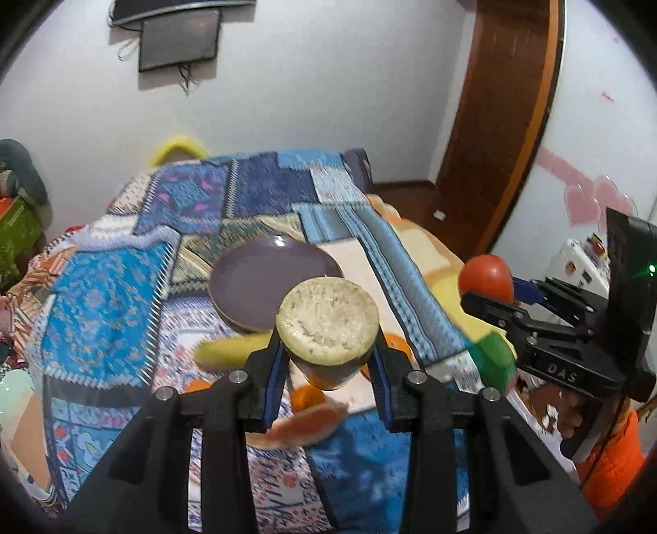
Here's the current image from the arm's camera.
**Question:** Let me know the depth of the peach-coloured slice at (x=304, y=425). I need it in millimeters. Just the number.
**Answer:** 193

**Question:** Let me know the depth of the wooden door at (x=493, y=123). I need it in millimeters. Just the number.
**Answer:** 1422

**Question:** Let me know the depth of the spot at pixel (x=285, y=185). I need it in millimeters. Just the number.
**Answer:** 578

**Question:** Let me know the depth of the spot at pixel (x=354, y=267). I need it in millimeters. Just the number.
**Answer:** 416

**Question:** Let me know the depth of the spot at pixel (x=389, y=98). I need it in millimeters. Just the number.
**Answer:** 1437

